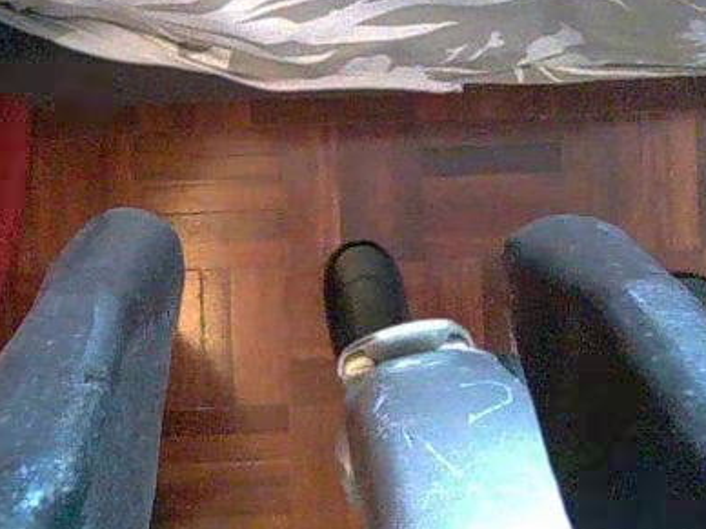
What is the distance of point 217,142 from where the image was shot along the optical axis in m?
0.658

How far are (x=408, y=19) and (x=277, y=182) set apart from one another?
0.320 metres

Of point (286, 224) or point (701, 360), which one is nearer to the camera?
point (701, 360)

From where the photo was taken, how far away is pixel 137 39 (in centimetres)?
37.9

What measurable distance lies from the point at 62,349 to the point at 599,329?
5.3 centimetres

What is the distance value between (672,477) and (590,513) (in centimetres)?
1.8

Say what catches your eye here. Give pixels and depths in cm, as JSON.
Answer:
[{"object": "parquet floor", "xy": [470, 171], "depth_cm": 67.2}]

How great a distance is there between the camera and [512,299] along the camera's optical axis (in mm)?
105

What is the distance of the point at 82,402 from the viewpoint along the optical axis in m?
0.060

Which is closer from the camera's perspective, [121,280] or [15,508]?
[15,508]

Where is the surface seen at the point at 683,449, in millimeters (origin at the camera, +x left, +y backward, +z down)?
(-28, -65, 15)

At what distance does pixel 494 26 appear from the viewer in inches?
15.33

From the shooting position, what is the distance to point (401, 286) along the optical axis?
66.8 centimetres

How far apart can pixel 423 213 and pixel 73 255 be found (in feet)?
1.968

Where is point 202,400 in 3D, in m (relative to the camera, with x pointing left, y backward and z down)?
(0.142, -0.689, 0.128)

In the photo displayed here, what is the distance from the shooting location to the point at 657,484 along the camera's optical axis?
0.226 ft

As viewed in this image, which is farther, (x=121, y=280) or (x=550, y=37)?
(x=550, y=37)

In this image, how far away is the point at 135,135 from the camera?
25.76 inches
